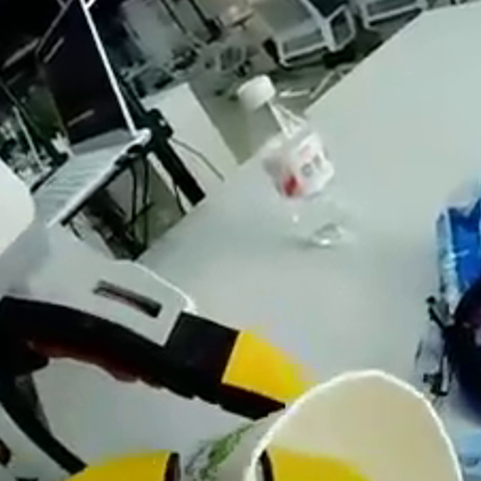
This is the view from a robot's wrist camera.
Prompt: If depth is the z coordinate along the optical axis, pointing away from the lens, is the depth of the bottle near (284, 143) lower than that of the white paper cup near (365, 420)? Format: JSON
Response: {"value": "no"}

Prompt: With the camera held level facing south, which way from centre lies the white paper cup, east or west? Format: JSON
Response: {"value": "west"}

Prompt: Would shoving the white paper cup rightward bring it closer to the middle of the picture? Format: JSON
Response: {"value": "no"}

Prompt: If this photo were flipped upside down, would the white paper cup appear below the bottle near (284, 143)? Format: JSON
Response: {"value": "no"}

